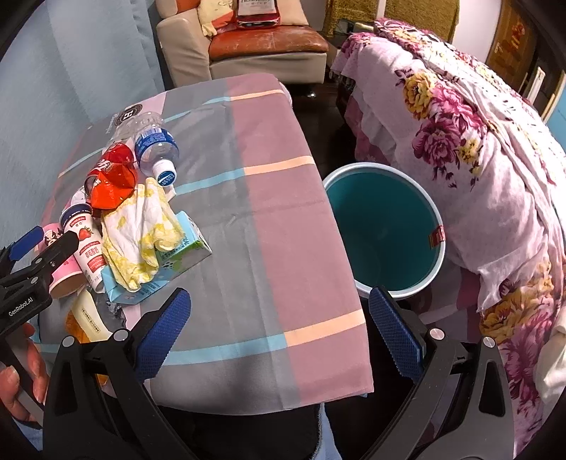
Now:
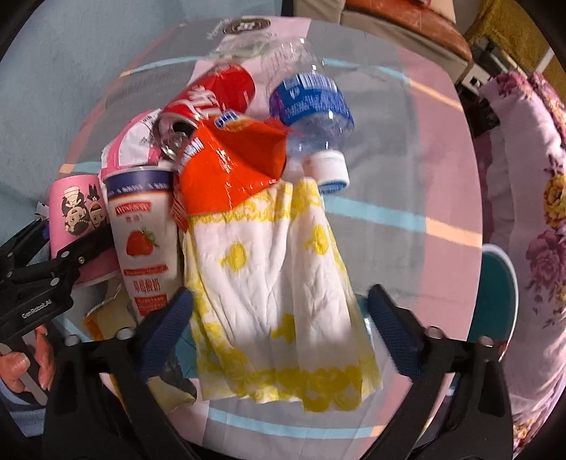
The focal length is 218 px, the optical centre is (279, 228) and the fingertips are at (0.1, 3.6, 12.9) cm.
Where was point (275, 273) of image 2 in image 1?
[138, 220]
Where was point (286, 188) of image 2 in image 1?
[138, 186]
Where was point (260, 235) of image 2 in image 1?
[131, 209]
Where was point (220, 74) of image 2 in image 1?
[111, 150]
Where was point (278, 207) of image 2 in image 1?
[137, 196]
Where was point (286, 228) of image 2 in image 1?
[141, 201]
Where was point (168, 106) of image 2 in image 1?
[88, 173]
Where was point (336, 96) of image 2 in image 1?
[158, 134]
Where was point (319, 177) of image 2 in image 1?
[157, 175]
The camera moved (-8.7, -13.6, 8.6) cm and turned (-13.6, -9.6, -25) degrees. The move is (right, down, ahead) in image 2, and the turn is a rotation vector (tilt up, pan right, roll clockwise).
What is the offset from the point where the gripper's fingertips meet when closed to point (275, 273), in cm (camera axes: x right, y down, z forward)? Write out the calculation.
Match in image 1: (138, 220)
Lens distortion: too large to triangulate
Estimated depth ≈ 11.6 cm
Right of the camera = (x - centre x) · depth / focal length = (275 - 279) · 11.6 / 218 = -0.2 cm
Down from the camera = (y - centre y) · depth / focal length = (273 - 228) · 11.6 / 218 = 2.4 cm
Offset = (right, down, depth) - fingertips = (-0.2, 2.4, 11.6) - (0.1, 3.6, 12.9) = (-0.3, -1.2, -1.3) cm
Is that point where the fingertips would close? maybe
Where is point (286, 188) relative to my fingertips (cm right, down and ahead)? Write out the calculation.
Match in image 1: (138, 186)
Lens distortion: too large to triangulate
Estimated depth ≈ 12.8 cm
Right of the camera = (x - centre x) · depth / focal length = (286 - 279) · 12.8 / 218 = 0.4 cm
Down from the camera = (y - centre y) · depth / focal length = (188 - 228) · 12.8 / 218 = -2.3 cm
Offset = (right, down, depth) - fingertips = (0.4, -2.3, 12.8) - (0.1, 3.6, 12.9) = (0.3, -5.9, -0.1) cm
Is that point where the fingertips would close? no
